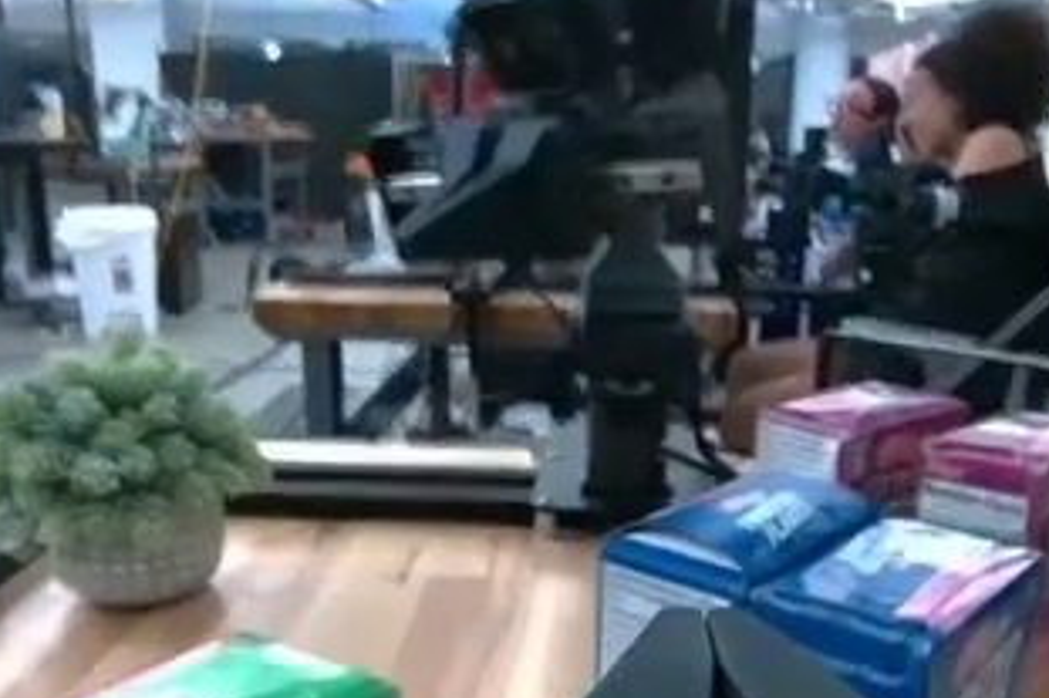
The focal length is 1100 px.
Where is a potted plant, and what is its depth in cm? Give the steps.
Position in the image: (116, 456)
Edge pixels: (52, 564), (171, 356)
Apparent span = √((171 − 52)² + (564 − 356)²) = 240 px
True span ≈ 12.6 cm
Depth = focal length × true span / apparent span = 1100 × 12.6 / 240 = 57.8 cm
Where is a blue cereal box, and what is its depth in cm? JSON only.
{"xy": [730, 541], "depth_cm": 25.9}
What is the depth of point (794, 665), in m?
0.090
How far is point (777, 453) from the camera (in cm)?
40.2
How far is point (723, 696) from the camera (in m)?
0.086
